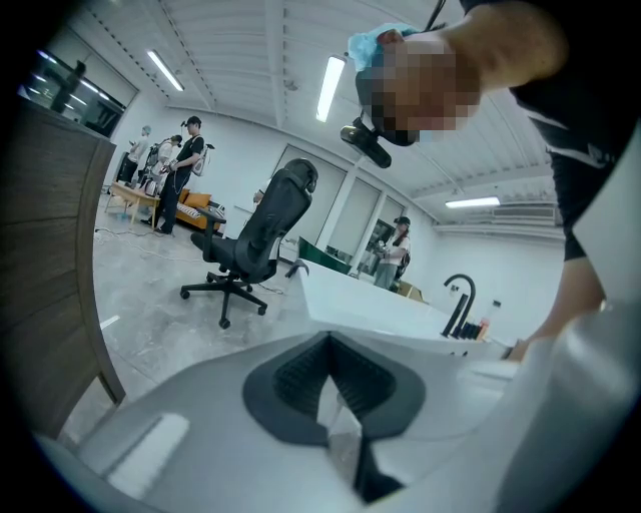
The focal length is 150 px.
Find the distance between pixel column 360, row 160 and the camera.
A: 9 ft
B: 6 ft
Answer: A: 9 ft
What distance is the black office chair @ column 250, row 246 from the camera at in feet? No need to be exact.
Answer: 3 ft
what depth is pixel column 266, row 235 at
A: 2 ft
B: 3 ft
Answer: B: 3 ft
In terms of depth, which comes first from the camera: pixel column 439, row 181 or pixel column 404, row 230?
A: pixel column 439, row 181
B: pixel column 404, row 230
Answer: B: pixel column 404, row 230
